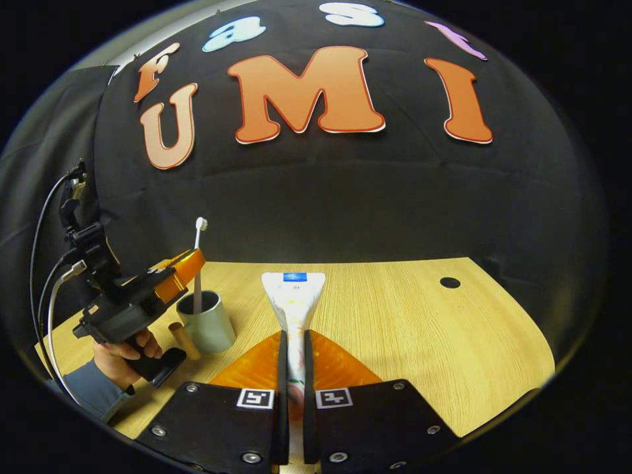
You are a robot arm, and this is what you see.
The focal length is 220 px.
Find the distance between the spot at pixel 284,324 and the camera. Reply in plain English.
Answer:
The spot at pixel 284,324 is at a depth of 0.132 m.
is the toothpaste near 293,299 behind the cup near 206,323 depth-wise
Write 1 for yes and 0 for no.
Answer:
0
What distance separates the spot at pixel 363,155 from the camera? Reply in plain English.
Answer:
Along the camera's viewing axis, the spot at pixel 363,155 is 0.434 m out.
Based on this photo, what's the distance between the toothbrush near 198,297 and the cup near 206,323? Reply in plain English.
Answer:
Going straight from the toothbrush near 198,297 to the cup near 206,323 covers 0.044 m.
Check the photo: how much farther is the spot at pixel 313,95 than the spot at pixel 412,340? Reply in plain English.
Answer:
How much farther the spot at pixel 313,95 is than the spot at pixel 412,340 from the camera: 0.123 m.
Which one is more in the foreground, the spot at pixel 239,108 or the toothbrush near 198,297? Reply in plain English.
Answer:
Of the spot at pixel 239,108 and the toothbrush near 198,297, the one in front from the camera's view is the toothbrush near 198,297.
